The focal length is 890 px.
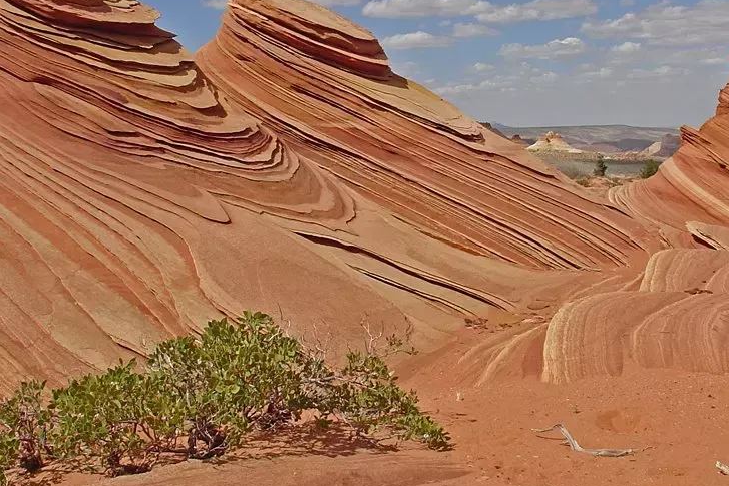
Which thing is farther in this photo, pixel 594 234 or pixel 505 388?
pixel 594 234

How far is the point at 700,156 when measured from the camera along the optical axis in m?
31.3

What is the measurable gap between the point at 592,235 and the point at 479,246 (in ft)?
8.32

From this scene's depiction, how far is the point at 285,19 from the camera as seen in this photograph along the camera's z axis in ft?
65.5

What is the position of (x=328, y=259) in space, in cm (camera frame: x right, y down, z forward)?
(-58, 26, 1439)

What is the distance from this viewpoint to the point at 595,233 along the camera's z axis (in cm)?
1863

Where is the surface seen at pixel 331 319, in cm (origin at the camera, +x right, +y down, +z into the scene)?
(-49, 113, 1326)

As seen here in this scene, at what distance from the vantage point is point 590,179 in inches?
1650

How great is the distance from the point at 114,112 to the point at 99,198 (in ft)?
6.37

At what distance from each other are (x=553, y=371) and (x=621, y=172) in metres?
62.4

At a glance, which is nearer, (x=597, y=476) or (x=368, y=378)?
(x=597, y=476)

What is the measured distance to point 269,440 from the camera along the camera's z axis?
7415 mm

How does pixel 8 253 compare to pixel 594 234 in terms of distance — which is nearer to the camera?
pixel 8 253

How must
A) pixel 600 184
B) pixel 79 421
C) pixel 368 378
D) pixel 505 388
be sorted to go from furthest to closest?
pixel 600 184 → pixel 505 388 → pixel 368 378 → pixel 79 421

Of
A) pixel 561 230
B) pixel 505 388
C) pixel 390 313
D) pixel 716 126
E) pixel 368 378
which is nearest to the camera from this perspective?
pixel 368 378

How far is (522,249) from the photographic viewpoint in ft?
59.2

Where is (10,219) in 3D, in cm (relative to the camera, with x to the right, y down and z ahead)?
(-500, -33, 1267)

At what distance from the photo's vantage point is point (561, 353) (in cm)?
1096

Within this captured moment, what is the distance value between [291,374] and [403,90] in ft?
46.0

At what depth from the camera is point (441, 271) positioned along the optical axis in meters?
15.9

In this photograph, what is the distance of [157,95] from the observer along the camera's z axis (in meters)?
15.2

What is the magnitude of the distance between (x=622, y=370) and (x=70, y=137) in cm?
901

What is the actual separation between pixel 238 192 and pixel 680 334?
7.50 metres
